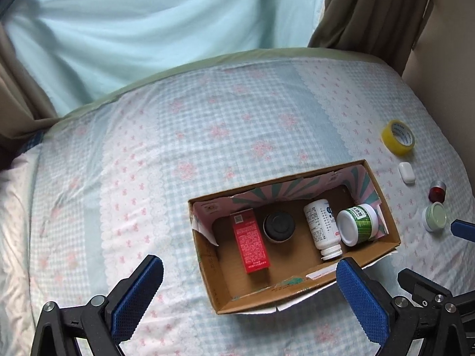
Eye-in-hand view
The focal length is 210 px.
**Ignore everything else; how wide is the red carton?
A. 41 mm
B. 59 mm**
A

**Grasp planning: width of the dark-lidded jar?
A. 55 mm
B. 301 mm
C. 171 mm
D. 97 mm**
A

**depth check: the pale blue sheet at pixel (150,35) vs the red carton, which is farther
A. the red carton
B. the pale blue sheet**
B

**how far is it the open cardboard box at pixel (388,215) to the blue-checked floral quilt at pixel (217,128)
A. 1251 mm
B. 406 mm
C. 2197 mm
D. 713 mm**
B

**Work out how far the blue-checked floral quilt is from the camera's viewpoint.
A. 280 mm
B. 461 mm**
B

